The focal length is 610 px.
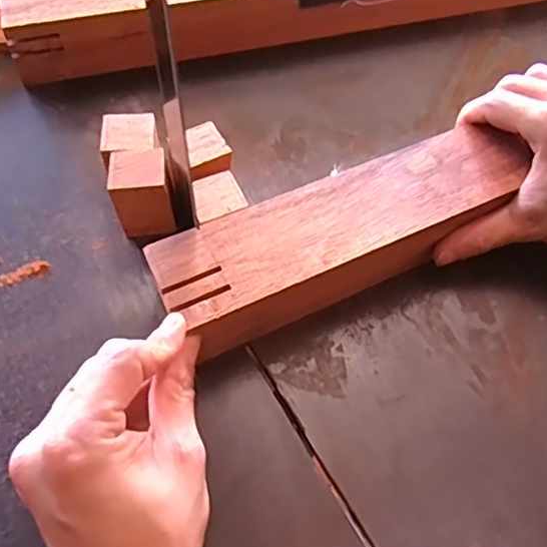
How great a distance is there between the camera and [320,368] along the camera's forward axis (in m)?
0.363

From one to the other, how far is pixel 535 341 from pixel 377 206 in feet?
0.424

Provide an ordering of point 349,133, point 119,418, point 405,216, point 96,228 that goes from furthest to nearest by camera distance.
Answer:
1. point 349,133
2. point 96,228
3. point 405,216
4. point 119,418

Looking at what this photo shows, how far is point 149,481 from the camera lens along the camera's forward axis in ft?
0.885

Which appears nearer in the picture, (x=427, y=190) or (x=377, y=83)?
(x=427, y=190)

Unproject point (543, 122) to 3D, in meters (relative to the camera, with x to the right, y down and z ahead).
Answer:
(0.153, -0.085, 0.336)

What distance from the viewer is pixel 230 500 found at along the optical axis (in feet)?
1.089

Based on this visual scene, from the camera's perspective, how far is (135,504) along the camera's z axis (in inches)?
10.26

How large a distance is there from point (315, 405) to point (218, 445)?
57 mm

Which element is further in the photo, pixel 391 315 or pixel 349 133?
pixel 349 133

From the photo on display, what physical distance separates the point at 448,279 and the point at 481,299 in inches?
0.93

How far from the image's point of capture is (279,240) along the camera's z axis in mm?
339

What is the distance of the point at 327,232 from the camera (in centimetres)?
34.2

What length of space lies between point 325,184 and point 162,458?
0.171m

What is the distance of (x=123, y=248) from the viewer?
394 mm

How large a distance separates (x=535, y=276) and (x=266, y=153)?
0.197 metres

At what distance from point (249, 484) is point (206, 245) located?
0.127m

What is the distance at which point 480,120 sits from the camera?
1.217ft

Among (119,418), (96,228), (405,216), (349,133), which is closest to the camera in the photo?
(119,418)

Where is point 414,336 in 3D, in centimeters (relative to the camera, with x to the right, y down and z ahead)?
(8.5, 3.7, 37.3)

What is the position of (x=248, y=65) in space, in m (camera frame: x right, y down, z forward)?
(-0.019, -0.163, 0.471)

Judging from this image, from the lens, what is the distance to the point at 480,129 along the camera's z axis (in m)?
0.375

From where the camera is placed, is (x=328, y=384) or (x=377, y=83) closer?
(x=328, y=384)
